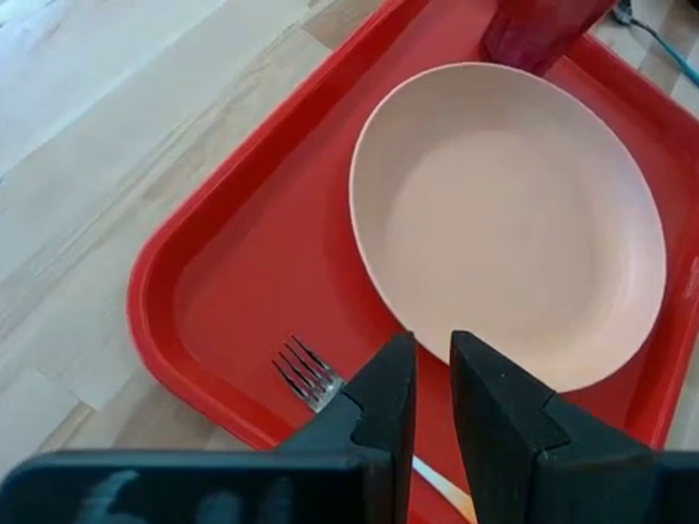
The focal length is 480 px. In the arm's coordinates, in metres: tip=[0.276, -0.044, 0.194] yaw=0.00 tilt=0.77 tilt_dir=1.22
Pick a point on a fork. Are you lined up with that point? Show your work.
Fork: at (316, 383)
Spot straight below the gripper: (306, 417)
Error right in the image ~ 0.005 m
Error up in the image ~ 0.020 m
Image right, in the arm's axes = (cos(yaw), sin(yaw)) = (cos(0.00), sin(0.00)) = (1.000, 0.000)
Image up, in the arm's axes = (-sin(yaw), cos(yaw)) = (0.000, 1.000)
Move = error right * image right + error up * image up = 0.005 * (1.000, 0.000) + 0.020 * (0.000, 1.000) = (0.005, 0.020) m
Goal = tip + move = (0.276, -0.044) + (0.005, 0.020) = (0.281, -0.024) m
Length of the move = sqrt(0.005**2 + 0.020**2) = 0.021 m
Lined up (within 0.02 m)? 0.021 >= 0.02, so no
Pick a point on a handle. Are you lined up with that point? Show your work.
Handle: at (451, 492)
Spot straight below the gripper: (306, 417)
Error right in the image ~ 0.094 m
Error up in the image ~ -0.044 m
Image right, in the arm's axes = (cos(yaw), sin(yaw)) = (cos(0.00), sin(0.00)) = (1.000, 0.000)
Image up, in the arm's axes = (-sin(yaw), cos(yaw)) = (0.000, 1.000)
Move = error right * image right + error up * image up = 0.094 * (1.000, 0.000) + (-0.044) * (0.000, 1.000) = (0.094, -0.044) m
Goal = tip + move = (0.276, -0.044) + (0.094, -0.044) = (0.370, -0.088) m
Length of the move = sqrt(0.094**2 + (-0.044)**2) = 0.104 m
Lined up (within 0.02 m)? 0.104 >= 0.02, so no
